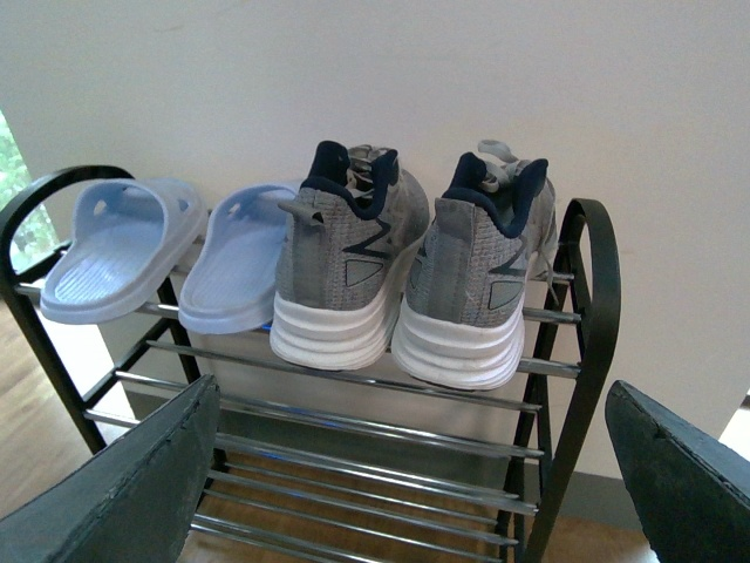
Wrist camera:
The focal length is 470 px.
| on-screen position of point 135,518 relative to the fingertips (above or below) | below |
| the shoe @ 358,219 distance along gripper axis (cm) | 18.8 |
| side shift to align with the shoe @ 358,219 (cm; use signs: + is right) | -1.9 |
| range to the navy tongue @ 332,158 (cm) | 30.4 |
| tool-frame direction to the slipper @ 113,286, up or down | down |
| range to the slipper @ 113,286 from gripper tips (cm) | 36.7 |
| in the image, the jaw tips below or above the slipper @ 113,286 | below |
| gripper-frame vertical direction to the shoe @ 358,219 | down |
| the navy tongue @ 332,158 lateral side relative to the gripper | left |
